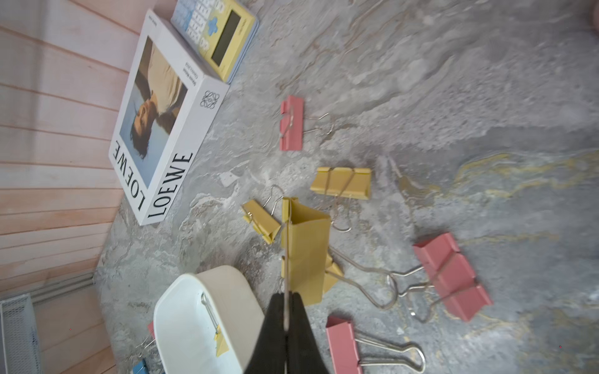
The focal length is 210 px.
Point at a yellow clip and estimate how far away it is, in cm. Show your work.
Location: (346, 182)
Edge pixels: (314, 181), (370, 184)
Size in pixels = sqrt((370 - 314)^2 + (184 - 181)^2) = 56 px
True size: about 5.2 cm
Depth = focal length * true size / size in pixels = 210 * 5.2 / 56 = 19.5 cm
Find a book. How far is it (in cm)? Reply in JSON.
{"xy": [175, 91], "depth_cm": 28.4}
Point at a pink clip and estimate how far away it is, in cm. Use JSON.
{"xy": [292, 107], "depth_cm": 21.2}
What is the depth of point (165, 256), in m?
0.402
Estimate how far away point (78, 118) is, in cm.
36.8
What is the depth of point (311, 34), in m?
0.217
